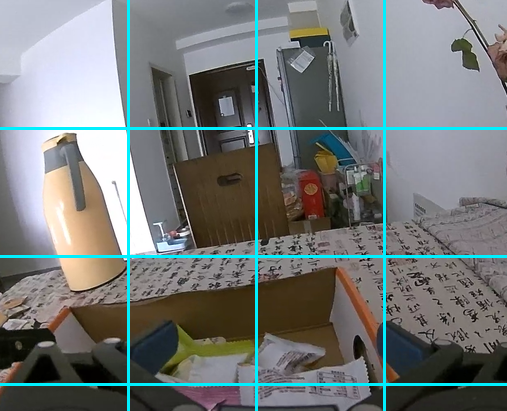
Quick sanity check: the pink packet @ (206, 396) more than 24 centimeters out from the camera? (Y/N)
N.
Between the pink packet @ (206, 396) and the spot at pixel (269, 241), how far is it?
Best guess: 44.6 centimeters.
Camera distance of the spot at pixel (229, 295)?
Roughly 29.5 centimeters from the viewpoint.
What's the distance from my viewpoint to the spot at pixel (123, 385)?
The depth is 5.9 centimeters.
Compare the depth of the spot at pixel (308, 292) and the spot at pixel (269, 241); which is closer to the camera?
The spot at pixel (308, 292) is the nearer one.
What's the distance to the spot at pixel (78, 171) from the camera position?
47.7 centimeters, roughly.
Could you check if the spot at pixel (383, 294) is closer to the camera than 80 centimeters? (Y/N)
Y.
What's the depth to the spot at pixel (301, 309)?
It's 29.7 centimeters away.
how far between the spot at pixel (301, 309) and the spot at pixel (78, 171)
Around 43.8 centimeters.
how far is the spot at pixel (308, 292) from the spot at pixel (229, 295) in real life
About 7.9 centimeters.
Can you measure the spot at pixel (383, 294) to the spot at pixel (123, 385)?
My estimate is 34.5 centimeters.
